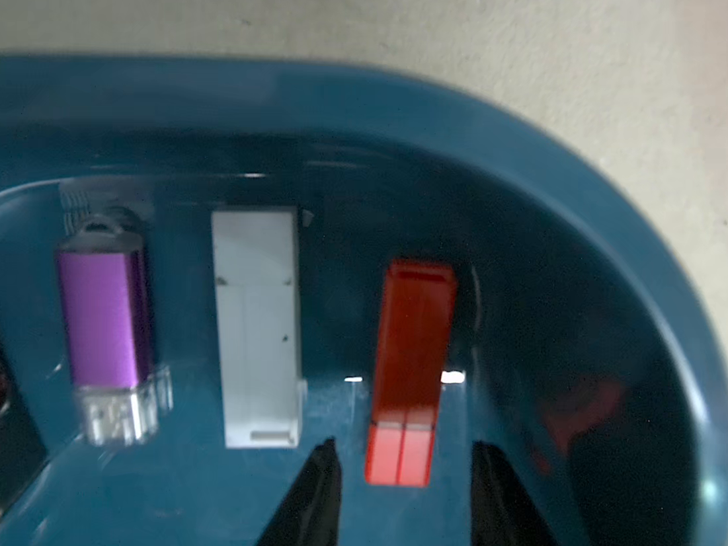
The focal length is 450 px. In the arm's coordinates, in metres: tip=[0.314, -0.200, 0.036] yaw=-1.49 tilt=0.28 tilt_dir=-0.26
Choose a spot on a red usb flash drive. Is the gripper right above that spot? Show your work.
Red usb flash drive: pixel (413, 340)
Going straight down, the gripper lands at: (410, 433)
Error right in the picture ≈ 0.001 m
Error up in the picture ≈ 0.023 m
Picture right, in the arm's axes = (cos(yaw), sin(yaw)) = (cos(-1.49), sin(-1.49)) = (0.081, -0.997)
Picture up, in the arm's axes = (-sin(yaw), cos(yaw)) = (0.997, 0.081)
Move = error right · picture right + error up · picture up = 0.001 · (0.081, -0.997) + 0.023 · (0.997, 0.081) = (0.023, 0.001) m
Target = tip + move = (0.314, -0.200) + (0.023, 0.001) = (0.337, -0.199) m
Distance to move = √(0.023² + 0.001²) = 0.023 m
Lined up (within 0.02 m)? 0.023 ≥ 0.02, so no
